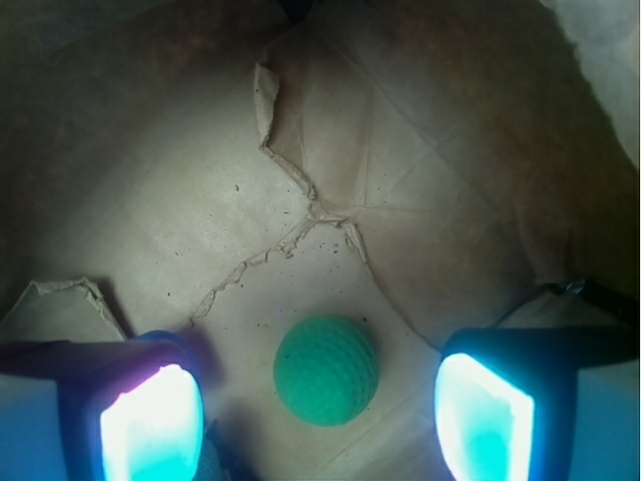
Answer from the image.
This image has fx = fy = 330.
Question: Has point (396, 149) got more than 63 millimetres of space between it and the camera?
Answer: Yes.

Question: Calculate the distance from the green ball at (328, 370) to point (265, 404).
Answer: My estimate is 52 millimetres.

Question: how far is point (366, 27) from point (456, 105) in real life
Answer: ~48 millimetres

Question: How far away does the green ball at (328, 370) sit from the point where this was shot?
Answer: 113 millimetres from the camera.

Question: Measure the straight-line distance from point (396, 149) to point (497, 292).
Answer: Roughly 74 millimetres in a straight line.

